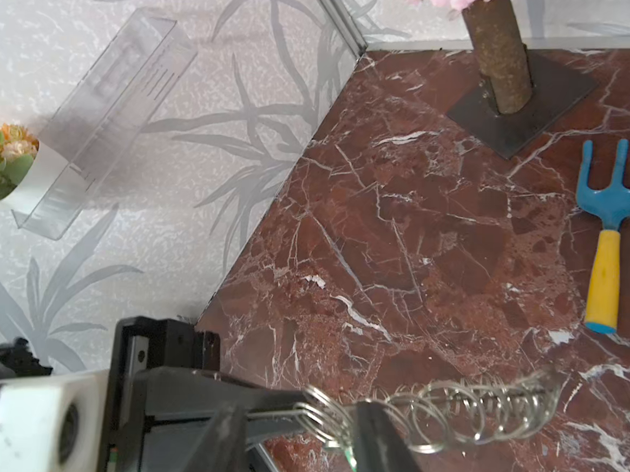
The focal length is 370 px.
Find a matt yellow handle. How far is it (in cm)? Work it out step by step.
Location: (603, 293)
Opposite edges: (599, 332), (611, 230)
Apparent size = √((611 − 599)² + (332 − 230)²) = 103 px
True size ≈ 10.3 cm
Depth = focal length × true size / apparent size = 370 × 10.3 / 103 = 37.0 cm
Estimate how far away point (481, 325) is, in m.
0.445
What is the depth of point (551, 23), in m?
0.565
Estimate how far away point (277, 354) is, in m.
0.609
